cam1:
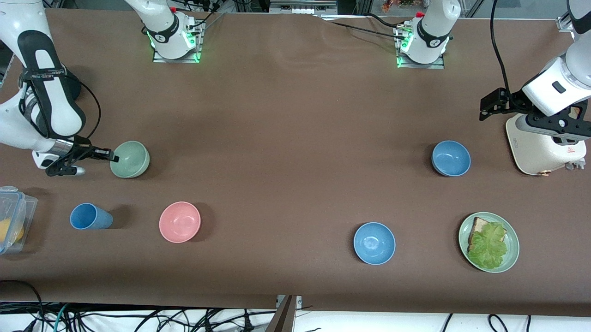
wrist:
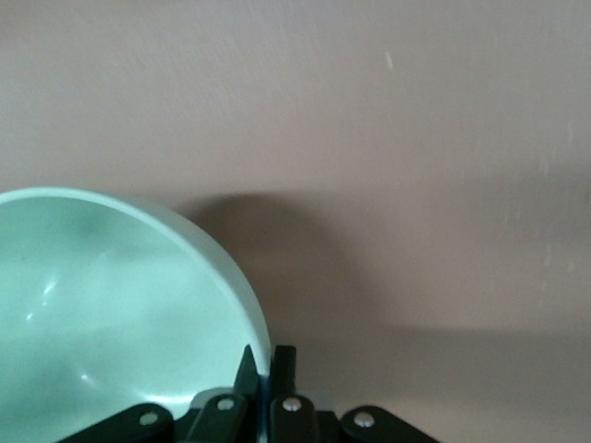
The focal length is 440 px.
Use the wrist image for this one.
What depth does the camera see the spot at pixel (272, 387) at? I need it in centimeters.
The distance between the lens and the spot at pixel (272, 387) is 13.1 cm.

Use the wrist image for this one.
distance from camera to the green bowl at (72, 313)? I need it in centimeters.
The camera sees the green bowl at (72, 313) at a depth of 19.0 cm.

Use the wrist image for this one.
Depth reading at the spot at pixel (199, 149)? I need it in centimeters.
Looking through the camera, the spot at pixel (199, 149) is about 20.1 cm away.

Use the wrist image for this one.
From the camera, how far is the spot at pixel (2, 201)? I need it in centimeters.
The spot at pixel (2, 201) has a depth from the camera of 13.4 cm.

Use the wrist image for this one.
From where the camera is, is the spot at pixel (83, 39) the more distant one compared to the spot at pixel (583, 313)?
yep

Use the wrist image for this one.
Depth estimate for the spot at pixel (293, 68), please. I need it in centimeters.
The z-distance from the camera to the spot at pixel (293, 68) is 18.1 cm.

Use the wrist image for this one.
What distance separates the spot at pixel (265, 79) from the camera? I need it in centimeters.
The spot at pixel (265, 79) lies at roughly 18.5 cm from the camera.

